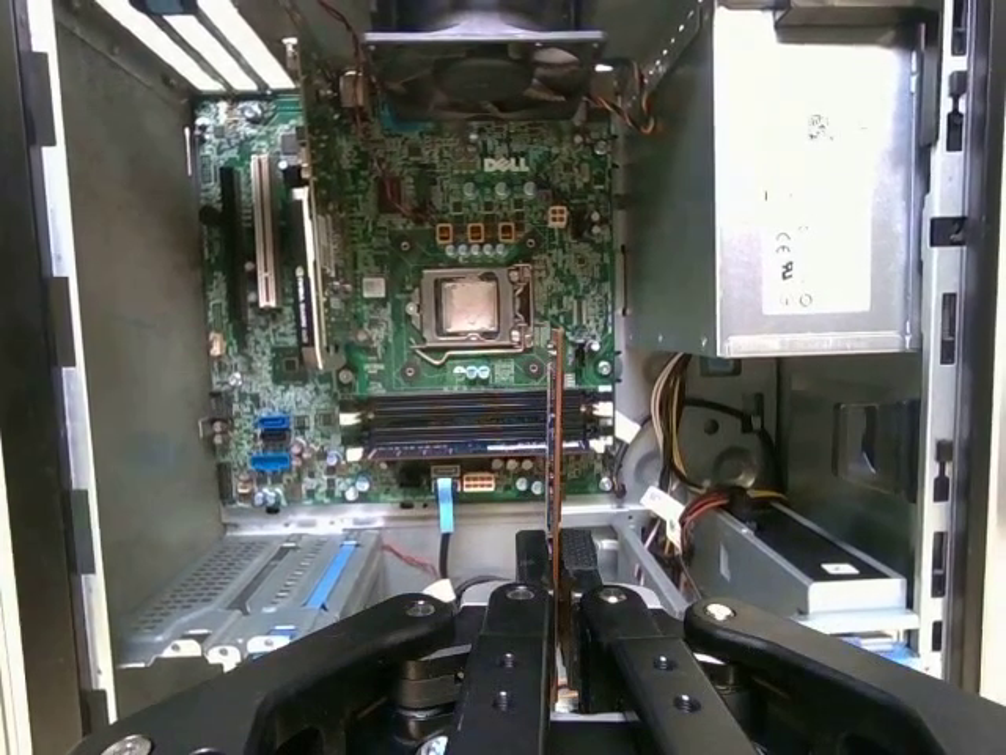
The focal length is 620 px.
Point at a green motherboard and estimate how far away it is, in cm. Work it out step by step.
Position in the image: (459, 243)
Opposite edges: (207, 302), (611, 292)
Apparent size = sqrt((611 - 207)**2 + (302 - 292)**2) = 404 px
Actual size ~ 24.3 cm
Depth = focal length * actual size / apparent size = 620 * 24.3 / 404 = 37.3 cm
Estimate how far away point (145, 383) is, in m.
0.305
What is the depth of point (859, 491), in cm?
29.0
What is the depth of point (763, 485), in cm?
40.4
